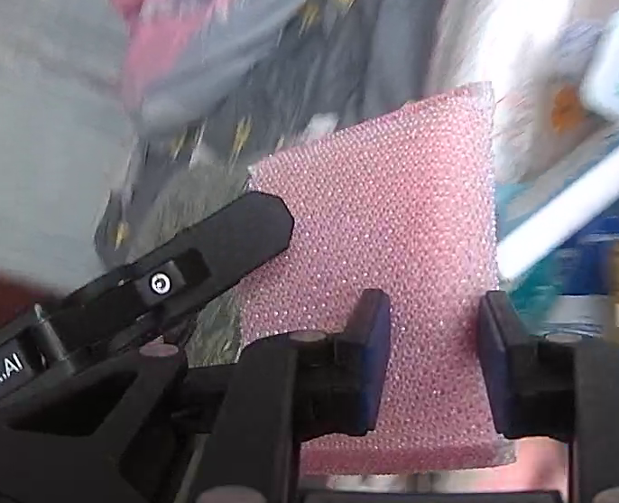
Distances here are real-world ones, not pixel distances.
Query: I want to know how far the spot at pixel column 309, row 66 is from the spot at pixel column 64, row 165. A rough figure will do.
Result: About 215 cm
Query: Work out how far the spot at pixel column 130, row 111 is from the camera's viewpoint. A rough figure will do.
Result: About 131 cm
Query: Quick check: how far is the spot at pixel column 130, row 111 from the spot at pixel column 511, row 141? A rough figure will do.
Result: About 102 cm
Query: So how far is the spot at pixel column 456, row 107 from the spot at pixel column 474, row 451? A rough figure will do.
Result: About 8 cm
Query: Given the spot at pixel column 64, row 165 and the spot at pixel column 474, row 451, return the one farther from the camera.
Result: The spot at pixel column 64, row 165
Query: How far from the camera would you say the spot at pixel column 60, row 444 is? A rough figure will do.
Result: About 7 cm
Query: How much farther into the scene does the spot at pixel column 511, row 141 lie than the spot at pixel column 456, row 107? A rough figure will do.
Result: About 30 cm
